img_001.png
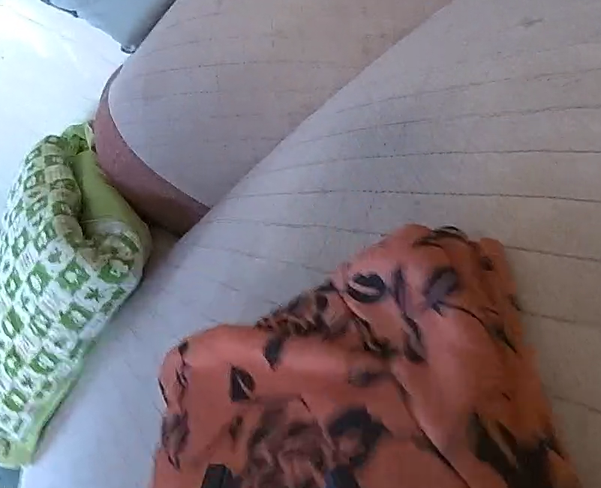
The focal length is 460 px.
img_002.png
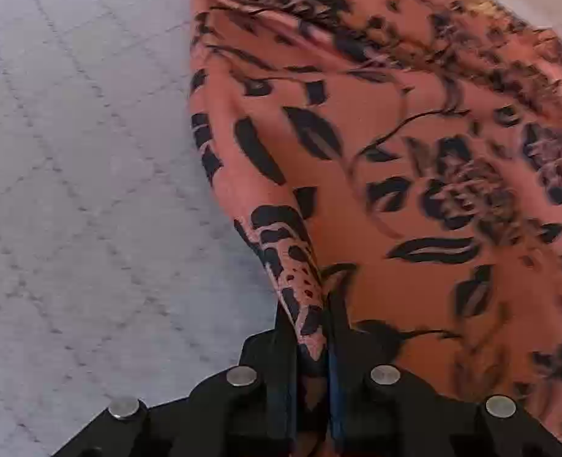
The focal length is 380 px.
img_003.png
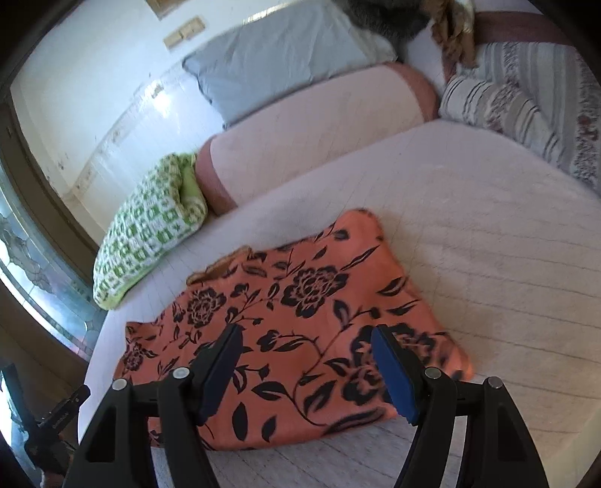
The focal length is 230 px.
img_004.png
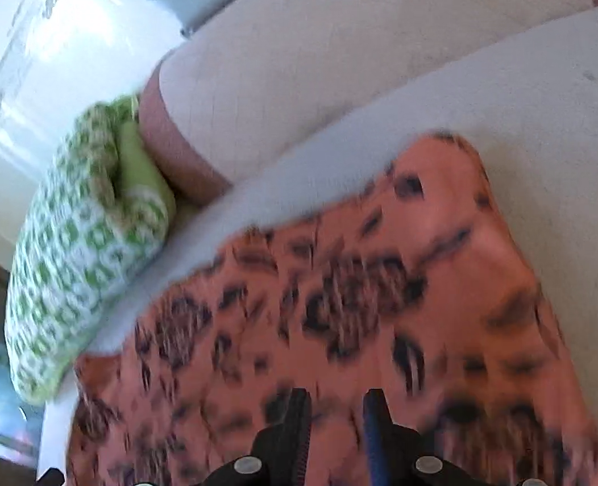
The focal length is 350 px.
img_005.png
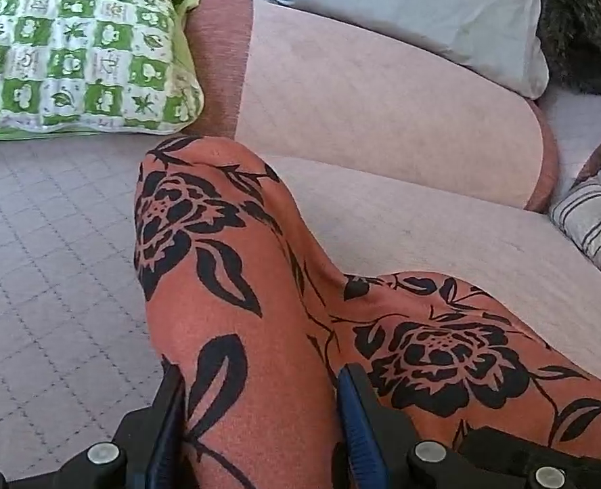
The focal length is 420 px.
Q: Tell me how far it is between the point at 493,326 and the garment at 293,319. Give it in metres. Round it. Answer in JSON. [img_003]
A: {"value_m": 0.19}
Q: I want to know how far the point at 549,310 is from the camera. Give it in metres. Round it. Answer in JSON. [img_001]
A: {"value_m": 0.19}
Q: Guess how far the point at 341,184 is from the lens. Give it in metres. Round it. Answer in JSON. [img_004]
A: {"value_m": 0.32}
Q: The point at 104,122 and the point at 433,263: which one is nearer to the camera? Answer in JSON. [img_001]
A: {"value": "point at 433,263"}
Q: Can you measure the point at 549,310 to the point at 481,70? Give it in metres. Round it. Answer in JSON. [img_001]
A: {"value_m": 0.22}
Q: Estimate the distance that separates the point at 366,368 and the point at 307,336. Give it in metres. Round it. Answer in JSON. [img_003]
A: {"value_m": 0.06}
